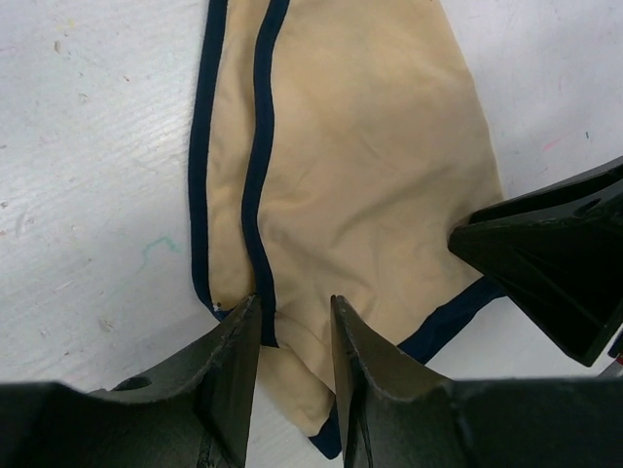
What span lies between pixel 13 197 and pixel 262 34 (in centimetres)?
11.4

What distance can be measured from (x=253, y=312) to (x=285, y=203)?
0.194 ft

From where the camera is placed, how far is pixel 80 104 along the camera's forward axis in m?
0.140

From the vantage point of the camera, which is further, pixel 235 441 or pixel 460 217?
pixel 460 217

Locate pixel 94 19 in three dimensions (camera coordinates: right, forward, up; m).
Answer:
(-0.082, 0.138, 0.080)

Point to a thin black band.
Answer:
[261, 146]

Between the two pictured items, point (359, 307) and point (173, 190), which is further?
point (359, 307)

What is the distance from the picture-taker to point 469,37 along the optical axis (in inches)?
7.85

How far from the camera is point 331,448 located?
0.631 ft

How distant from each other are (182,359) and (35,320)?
9.4 cm

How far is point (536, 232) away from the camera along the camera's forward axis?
0.485 feet

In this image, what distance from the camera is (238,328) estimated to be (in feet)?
0.348

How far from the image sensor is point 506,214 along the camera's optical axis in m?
0.187

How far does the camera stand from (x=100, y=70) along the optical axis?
14.1 centimetres

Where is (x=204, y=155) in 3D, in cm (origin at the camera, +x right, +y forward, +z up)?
(-4.7, 15.6, 3.4)

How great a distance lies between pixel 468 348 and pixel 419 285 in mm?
60

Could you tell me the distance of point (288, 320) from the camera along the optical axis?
0.175 m

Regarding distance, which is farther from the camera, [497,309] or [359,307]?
[497,309]
